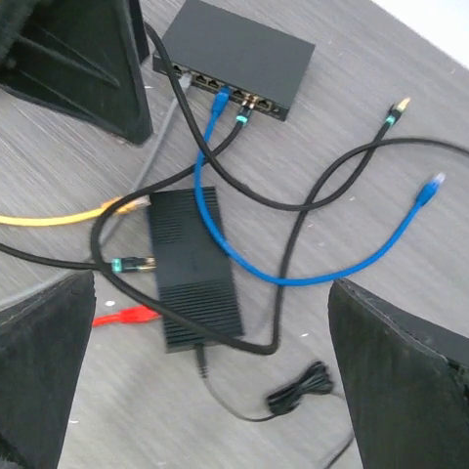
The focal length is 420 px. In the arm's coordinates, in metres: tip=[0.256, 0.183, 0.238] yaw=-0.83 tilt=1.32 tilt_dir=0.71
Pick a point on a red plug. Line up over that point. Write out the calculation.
Red plug: pixel (131, 313)
Spot straight below the gripper: (178, 369)
Error right in the picture ≈ -0.042 m
Error up in the picture ≈ 0.043 m
Picture right, in the arm's axes = (cos(yaw), sin(yaw)) = (cos(-0.83), sin(-0.83)) = (0.675, -0.738)
Picture up, in the arm's axes = (-sin(yaw), cos(yaw)) = (0.738, 0.675)
Move = error right · picture right + error up · picture up = -0.042 · (0.675, -0.738) + 0.043 · (0.738, 0.675) = (0.003, 0.060) m
Target = tip + move = (0.256, 0.183) + (0.003, 0.060) = (0.259, 0.243) m
Length of the move = √(0.003² + 0.060²) = 0.060 m
Lined up before the move (within 0.02 m)? 0.060 ≥ 0.02, so no
